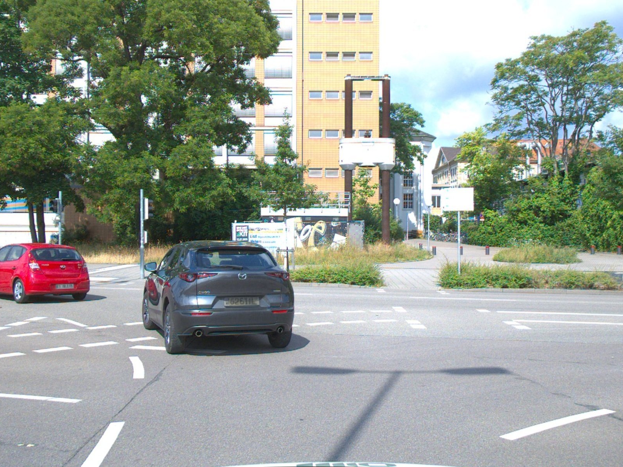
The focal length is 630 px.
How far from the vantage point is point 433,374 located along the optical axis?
24.1 feet

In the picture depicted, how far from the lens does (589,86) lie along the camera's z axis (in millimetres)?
49645

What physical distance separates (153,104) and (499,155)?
37.8 meters

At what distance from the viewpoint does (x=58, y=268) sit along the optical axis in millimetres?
15648

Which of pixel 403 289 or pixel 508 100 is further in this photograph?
pixel 508 100

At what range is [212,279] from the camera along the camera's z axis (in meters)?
8.14

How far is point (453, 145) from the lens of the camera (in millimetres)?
60311

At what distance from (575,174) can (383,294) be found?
38435mm

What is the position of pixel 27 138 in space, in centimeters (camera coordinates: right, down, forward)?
(-1416, -450, 3130)

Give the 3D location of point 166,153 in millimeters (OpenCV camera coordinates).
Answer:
(-8312, -4336, 35933)

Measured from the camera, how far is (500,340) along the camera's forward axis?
10.00 metres

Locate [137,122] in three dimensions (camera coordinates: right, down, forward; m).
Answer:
(-9.45, -5.73, 34.05)

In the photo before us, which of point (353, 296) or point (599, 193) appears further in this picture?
point (599, 193)

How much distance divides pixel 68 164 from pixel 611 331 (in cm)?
2851

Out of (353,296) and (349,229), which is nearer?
(353,296)

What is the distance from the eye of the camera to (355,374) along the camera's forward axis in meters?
7.27

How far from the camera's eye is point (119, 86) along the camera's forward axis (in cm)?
3248

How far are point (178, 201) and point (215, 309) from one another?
27.8 meters

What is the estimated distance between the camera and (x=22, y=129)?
3111cm

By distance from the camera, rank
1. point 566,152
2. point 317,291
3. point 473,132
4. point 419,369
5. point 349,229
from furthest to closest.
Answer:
point 473,132, point 566,152, point 349,229, point 317,291, point 419,369

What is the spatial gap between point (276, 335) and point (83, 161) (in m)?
27.2

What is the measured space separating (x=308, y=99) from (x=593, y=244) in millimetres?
31801

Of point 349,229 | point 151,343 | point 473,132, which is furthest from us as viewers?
point 473,132
